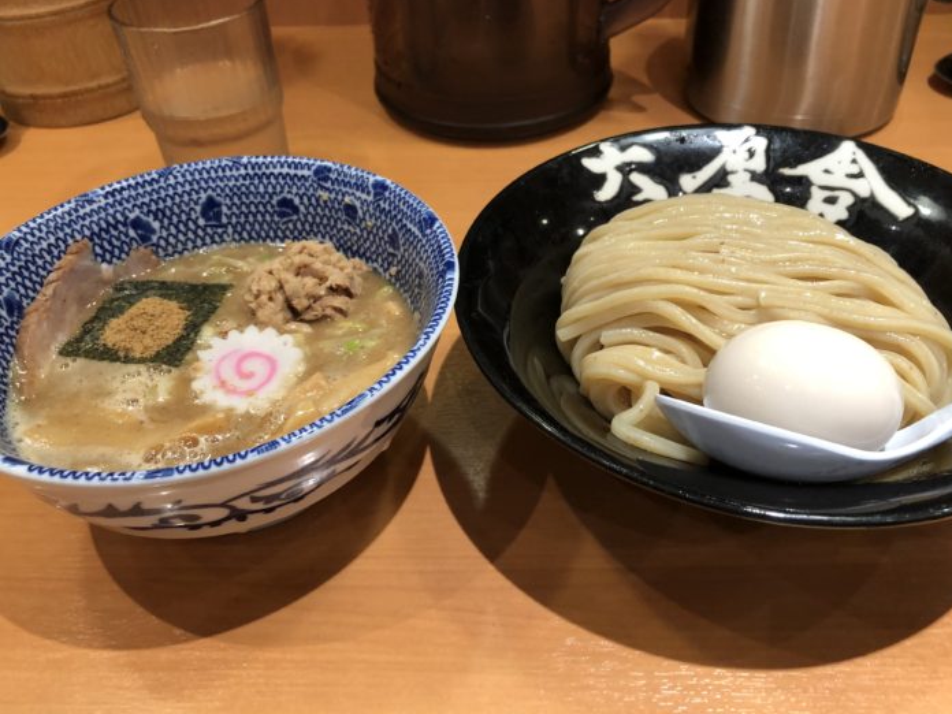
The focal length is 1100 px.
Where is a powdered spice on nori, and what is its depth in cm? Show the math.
Pixel: (133, 319)
Edge pixels: (59, 350), (229, 290)
Span in the image = √((229 − 59)² + (350 − 290)²) = 180 px
True span ≈ 5.9 cm
Depth = focal length × true span / span in the image = 1100 × 5.9 / 180 = 36.1 cm
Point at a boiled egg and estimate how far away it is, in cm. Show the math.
Pixel: (807, 383)
Edge pixels: (711, 360), (903, 405)
Span in the image = √((903 − 711)² + (405 − 360)²) = 197 px
True span ≈ 5.5 cm
Depth = focal length × true span / span in the image = 1100 × 5.5 / 197 = 30.7 cm
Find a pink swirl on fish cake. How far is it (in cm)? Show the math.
Pixel: (245, 371)
Edge pixels: (215, 376), (279, 365)
Span in the image = √((279 − 215)² + (376 − 365)²) = 65 px
True span ≈ 2.0 cm
Depth = focal length × true span / span in the image = 1100 × 2.0 / 65 = 33.8 cm
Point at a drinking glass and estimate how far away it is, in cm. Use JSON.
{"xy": [203, 66], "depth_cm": 45.7}
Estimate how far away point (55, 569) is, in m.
0.32
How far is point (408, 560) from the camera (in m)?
0.32
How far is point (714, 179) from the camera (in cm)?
41.0
